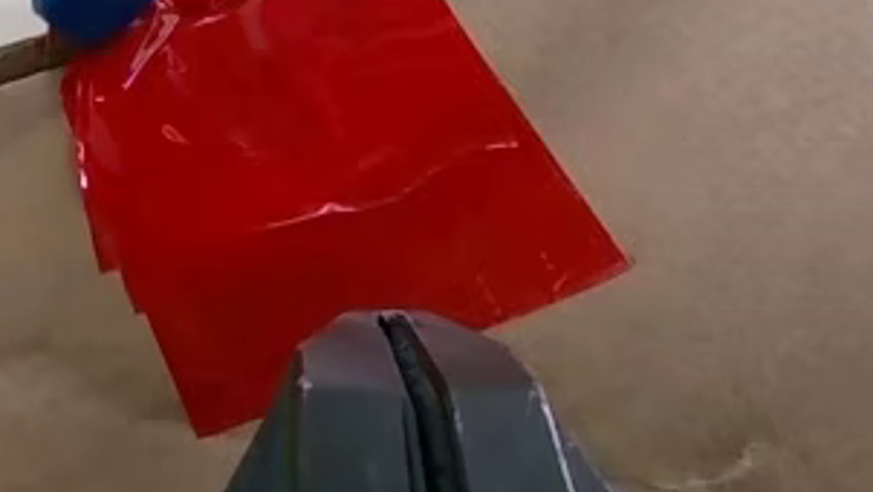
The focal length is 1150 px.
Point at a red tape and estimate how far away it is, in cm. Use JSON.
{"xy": [302, 151], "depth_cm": 12.2}
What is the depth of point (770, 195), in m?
0.120
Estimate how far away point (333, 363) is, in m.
0.080
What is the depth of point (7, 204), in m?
0.121
